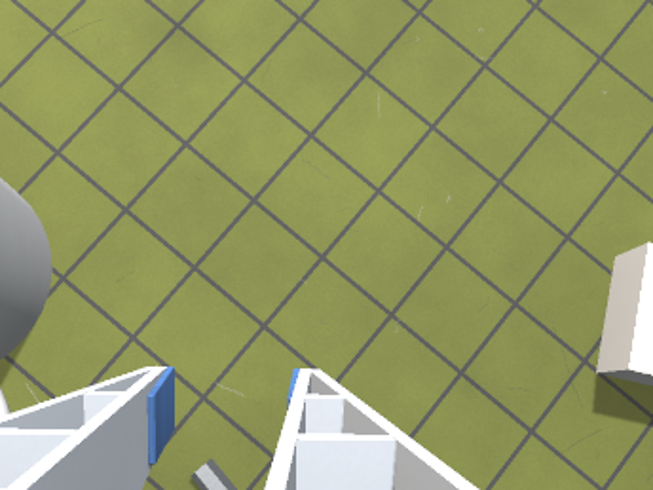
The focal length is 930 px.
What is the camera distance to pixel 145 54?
1.081 ft

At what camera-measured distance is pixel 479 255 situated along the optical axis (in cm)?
32.5

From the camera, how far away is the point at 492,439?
0.314 m

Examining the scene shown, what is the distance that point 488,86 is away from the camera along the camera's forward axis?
0.336m

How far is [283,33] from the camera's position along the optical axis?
334mm

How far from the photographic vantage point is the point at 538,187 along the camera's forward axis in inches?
13.02

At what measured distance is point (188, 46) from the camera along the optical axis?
1.086 feet

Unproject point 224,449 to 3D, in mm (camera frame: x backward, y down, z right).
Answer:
(-308, 67, -34)

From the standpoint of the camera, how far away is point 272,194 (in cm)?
32.4

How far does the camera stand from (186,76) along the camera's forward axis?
0.329 metres

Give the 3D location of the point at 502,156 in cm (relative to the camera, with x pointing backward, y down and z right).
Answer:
(-33.2, -3.2, 6.3)

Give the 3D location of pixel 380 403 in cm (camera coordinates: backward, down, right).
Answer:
(-31.4, 5.4, 1.8)
